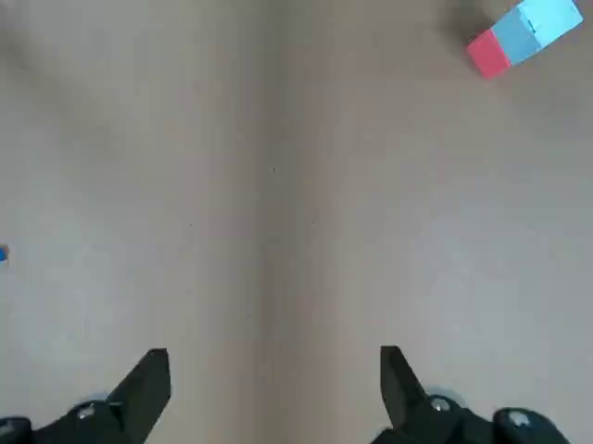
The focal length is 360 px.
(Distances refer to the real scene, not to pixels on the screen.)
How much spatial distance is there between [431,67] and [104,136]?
0.513 m

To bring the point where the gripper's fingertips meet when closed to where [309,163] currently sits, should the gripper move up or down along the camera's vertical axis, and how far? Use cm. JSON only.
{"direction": "up", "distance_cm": 14.8}

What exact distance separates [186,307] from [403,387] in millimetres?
513

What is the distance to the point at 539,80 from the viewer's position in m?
0.541

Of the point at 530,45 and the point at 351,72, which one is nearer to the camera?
the point at 530,45

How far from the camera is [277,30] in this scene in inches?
21.29

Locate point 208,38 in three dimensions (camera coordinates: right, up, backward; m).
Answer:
(-0.134, 0.281, -0.539)

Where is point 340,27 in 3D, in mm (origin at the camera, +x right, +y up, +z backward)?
(65, 298, -540)

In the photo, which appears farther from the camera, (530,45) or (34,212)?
(34,212)

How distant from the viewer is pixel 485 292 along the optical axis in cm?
57.0

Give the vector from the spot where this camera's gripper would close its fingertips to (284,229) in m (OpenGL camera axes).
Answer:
(-0.012, 0.045, -0.409)

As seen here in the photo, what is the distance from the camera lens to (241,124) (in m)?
0.551

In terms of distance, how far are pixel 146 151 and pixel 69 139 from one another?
12.1cm

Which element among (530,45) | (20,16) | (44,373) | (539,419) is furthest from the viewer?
(44,373)

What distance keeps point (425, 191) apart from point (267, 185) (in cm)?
24.7

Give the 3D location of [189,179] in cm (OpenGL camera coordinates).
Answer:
(-16.8, 6.8, -55.6)

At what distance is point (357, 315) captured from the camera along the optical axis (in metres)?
0.573

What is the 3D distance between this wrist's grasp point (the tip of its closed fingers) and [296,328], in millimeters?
434

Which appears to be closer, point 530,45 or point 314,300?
point 530,45

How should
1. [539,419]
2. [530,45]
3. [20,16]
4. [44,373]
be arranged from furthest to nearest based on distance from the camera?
[44,373], [20,16], [530,45], [539,419]

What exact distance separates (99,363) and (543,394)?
727 mm

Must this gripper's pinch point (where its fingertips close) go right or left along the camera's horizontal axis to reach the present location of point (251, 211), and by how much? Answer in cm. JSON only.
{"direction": "left", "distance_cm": 6.4}

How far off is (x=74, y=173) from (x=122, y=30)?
0.232 m

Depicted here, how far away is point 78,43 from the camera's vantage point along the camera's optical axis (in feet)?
1.771

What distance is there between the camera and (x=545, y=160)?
1.811 ft

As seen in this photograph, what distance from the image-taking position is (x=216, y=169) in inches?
21.86

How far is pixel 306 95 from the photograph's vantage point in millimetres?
548
